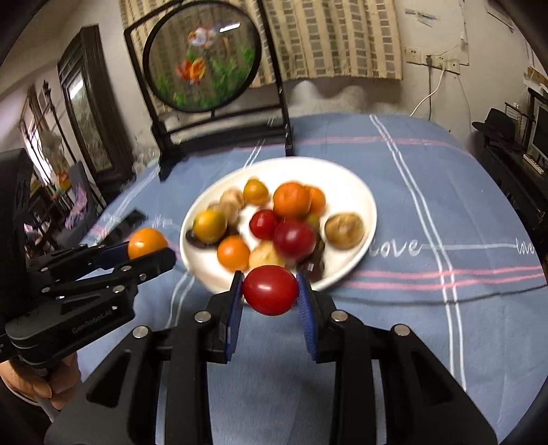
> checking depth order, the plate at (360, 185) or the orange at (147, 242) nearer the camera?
orange
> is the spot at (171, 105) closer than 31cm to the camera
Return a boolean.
False
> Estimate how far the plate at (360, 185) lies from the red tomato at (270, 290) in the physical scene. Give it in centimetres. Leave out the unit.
21.8
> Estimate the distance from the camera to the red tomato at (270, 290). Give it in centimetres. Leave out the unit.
10.4
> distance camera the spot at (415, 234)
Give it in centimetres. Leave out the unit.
21.4
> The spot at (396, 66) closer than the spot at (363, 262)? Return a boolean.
False
